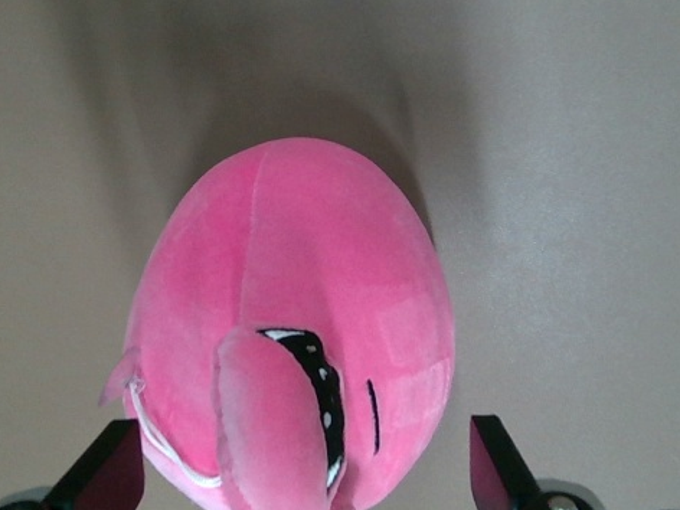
Prompt: What's the length of the vector from the point at (440, 15) to the point at (117, 36)?
1: 28cm
2: 19cm
3: 41cm
4: 13cm
Response: 2

Prompt: What's the distance to the point at (117, 36) from the camera position?
1: 33cm
2: 52cm
3: 20cm
Response: 1

Prompt: Can you estimate how far the point at (284, 26) is from the point at (649, 58)?
1: 9cm
2: 4cm
3: 19cm
4: 40cm
Response: 3

Prompt: Check: the point at (284, 26) nearer than 40cm to camera?
1: Yes
2: No
Response: 1

Prompt: Would you say the point at (0, 473) or the point at (649, 58) is farther from the camera?
1: the point at (649, 58)
2: the point at (0, 473)
Response: 2

Prompt: What's the additional depth of the point at (460, 473) compared with the point at (264, 394)?
1: 67cm
2: 30cm
3: 20cm
4: 45cm
Response: 3

